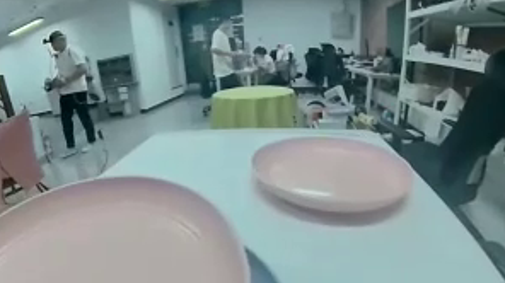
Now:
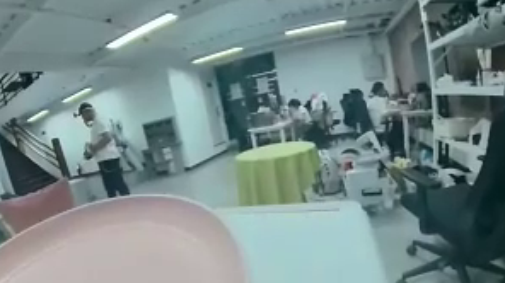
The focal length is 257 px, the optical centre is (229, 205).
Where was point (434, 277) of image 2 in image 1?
hidden
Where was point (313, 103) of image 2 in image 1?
[278, 53]
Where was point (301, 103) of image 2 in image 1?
[267, 51]
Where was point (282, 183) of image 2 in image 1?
[262, 123]
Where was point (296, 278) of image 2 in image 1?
[359, 177]
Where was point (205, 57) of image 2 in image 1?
out of view
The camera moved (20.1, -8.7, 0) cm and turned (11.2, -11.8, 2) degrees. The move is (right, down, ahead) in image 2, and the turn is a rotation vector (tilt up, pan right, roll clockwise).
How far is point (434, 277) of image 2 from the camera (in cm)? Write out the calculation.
In image 1: hidden, so can't triangulate
Depth by eye: about 127.2 cm
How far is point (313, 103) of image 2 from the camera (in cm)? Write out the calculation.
In image 1: (278, 53)
Lens distortion: too large to triangulate
Depth by eye: about 530.1 cm
